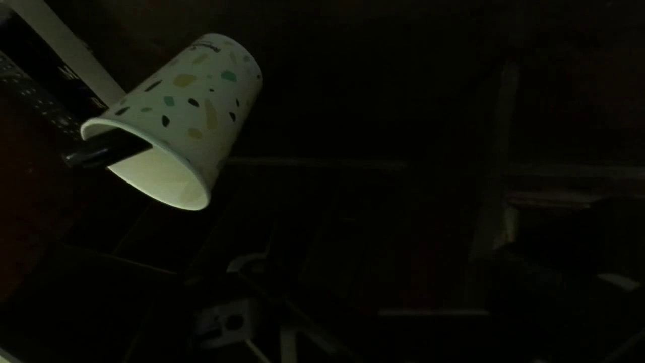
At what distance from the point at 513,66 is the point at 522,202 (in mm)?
121

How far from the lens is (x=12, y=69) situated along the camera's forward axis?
0.33 meters

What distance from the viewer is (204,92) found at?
0.800 ft

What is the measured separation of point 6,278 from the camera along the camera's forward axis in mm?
427

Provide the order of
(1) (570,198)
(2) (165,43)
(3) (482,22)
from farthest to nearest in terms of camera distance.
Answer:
(2) (165,43), (1) (570,198), (3) (482,22)

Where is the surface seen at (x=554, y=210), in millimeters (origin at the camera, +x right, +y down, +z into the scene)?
(173, 21, 280)

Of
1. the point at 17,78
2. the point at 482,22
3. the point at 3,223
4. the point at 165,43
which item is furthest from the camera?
the point at 3,223

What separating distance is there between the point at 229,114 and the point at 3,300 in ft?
1.28

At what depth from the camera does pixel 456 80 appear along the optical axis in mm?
233

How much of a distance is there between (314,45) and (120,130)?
14.0 centimetres

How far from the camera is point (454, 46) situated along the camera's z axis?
21.6 cm

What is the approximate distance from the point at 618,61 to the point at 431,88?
97mm

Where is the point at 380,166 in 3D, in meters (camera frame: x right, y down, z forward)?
(0.049, -0.016, 0.324)

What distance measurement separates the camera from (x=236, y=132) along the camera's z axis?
271mm

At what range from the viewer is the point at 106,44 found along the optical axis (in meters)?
0.34

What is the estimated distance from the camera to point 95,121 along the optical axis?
21.6 centimetres

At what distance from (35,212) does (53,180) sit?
0.04 meters

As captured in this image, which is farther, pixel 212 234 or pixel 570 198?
pixel 212 234

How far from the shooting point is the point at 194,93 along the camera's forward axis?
0.786 feet

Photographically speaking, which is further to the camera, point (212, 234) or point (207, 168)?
point (212, 234)

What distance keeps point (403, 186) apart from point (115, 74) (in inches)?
12.04

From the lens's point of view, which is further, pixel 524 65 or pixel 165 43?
pixel 165 43

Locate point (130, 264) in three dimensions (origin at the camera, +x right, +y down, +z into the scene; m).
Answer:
(-0.205, 0.085, 0.390)
